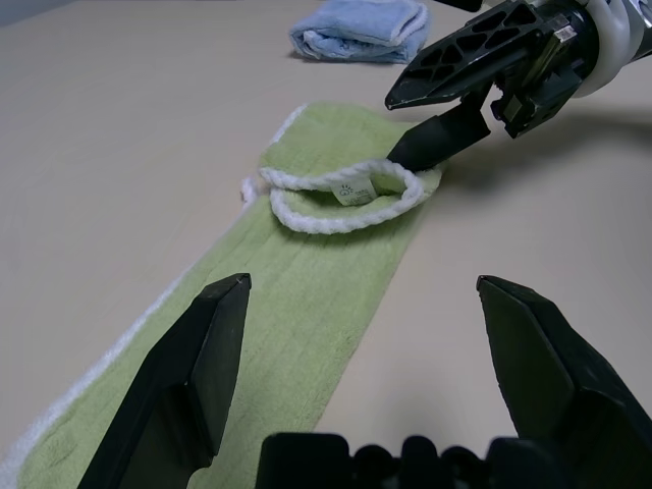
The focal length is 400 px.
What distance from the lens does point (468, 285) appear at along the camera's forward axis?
233 mm

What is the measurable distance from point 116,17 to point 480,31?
0.85 m

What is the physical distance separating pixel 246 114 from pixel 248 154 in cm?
8.4

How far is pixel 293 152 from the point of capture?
30.9cm

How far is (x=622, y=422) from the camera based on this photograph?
0.07 metres

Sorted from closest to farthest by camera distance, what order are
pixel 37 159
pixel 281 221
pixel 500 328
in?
pixel 500 328 → pixel 281 221 → pixel 37 159

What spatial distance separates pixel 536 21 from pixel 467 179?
11.7 cm

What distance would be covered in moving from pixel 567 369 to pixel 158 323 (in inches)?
8.32

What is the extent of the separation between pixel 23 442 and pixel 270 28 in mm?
641

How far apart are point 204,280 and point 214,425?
174 mm

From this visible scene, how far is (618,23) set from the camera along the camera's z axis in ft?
0.73

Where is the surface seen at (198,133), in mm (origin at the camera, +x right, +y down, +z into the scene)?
(-127, -113, 400)

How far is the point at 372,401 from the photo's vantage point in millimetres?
189

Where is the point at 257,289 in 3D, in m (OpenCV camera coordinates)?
(-0.041, 0.025, 0.242)

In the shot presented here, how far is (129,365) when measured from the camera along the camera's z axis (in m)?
0.21

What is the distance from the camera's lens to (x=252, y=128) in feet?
1.31

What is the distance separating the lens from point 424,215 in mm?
281

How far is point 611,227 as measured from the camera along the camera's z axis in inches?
10.08

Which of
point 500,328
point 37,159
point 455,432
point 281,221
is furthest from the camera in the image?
point 37,159

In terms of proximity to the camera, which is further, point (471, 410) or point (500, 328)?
point (471, 410)

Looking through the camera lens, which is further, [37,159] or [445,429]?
[37,159]

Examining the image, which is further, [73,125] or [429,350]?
[73,125]

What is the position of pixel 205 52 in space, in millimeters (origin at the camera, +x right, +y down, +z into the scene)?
(-178, -288, 592)
